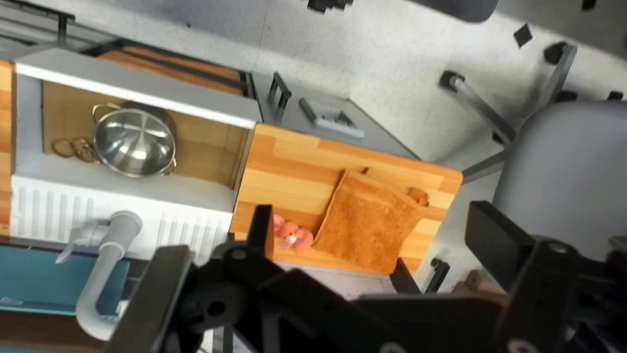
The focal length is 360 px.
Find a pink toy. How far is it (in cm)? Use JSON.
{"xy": [297, 236], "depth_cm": 62.7}
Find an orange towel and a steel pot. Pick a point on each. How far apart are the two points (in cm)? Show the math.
Orange towel: at (373, 217), depth ≈ 62.9 cm
Steel pot: at (135, 129), depth ≈ 57.7 cm
Difference across the image ≈ 41.7 cm
Depth difference = 62.9 − 57.7 = 5.2 cm
Straight-line distance = √(difference across the image² + depth difference²) = √(41.7² + 5.2²) = 42.0 cm
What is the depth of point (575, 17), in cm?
119.9
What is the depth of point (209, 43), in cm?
102.2
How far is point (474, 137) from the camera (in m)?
1.333
